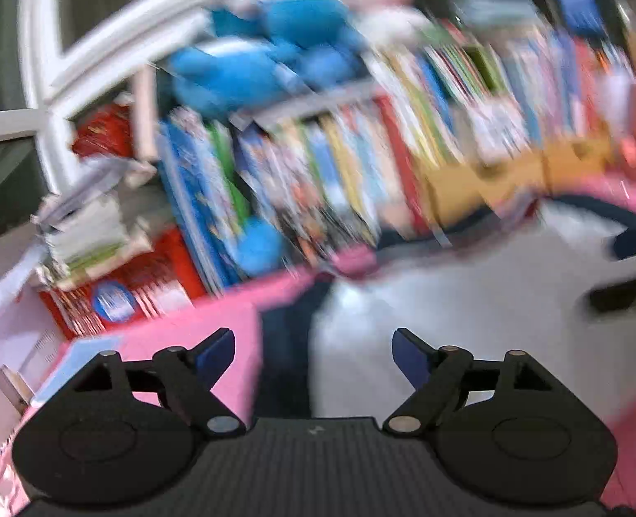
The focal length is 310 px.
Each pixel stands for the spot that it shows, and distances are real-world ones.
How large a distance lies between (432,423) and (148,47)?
77.2 centimetres

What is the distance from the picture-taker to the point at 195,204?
41.9cm

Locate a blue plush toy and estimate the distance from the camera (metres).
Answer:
(254, 70), 0.382 metres

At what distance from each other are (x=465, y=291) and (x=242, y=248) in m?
0.286

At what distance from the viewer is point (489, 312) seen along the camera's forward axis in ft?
0.770

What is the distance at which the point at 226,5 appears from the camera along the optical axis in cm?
33.1

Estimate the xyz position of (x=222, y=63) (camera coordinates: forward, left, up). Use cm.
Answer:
(36.3, 13.4, 27.6)

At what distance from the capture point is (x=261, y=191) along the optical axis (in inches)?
17.69

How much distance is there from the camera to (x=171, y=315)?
44.6 centimetres

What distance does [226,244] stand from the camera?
17.48 inches

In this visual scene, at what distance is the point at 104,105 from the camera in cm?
53.4

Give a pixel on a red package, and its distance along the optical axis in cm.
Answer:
[122,297], 44.7 cm

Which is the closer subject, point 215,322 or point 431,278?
point 431,278

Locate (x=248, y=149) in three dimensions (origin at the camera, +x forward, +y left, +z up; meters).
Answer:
(0.427, 0.102, 0.159)

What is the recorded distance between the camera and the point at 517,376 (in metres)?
0.074

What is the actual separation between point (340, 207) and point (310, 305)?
0.758ft

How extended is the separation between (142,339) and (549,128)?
2.576 feet

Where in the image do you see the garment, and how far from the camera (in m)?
[461, 306], 0.256 m

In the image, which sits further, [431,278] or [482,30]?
[482,30]

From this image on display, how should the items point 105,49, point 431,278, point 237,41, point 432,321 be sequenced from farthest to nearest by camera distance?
1. point 105,49
2. point 237,41
3. point 431,278
4. point 432,321
